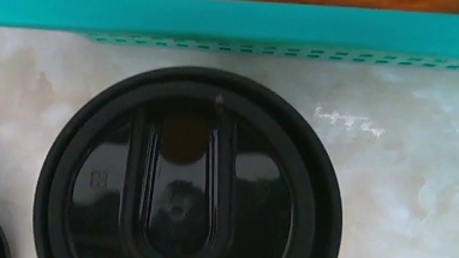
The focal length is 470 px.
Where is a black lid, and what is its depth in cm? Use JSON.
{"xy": [189, 215], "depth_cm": 12.4}
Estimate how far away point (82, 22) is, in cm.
15.5
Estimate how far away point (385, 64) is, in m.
0.241
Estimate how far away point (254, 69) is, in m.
0.251
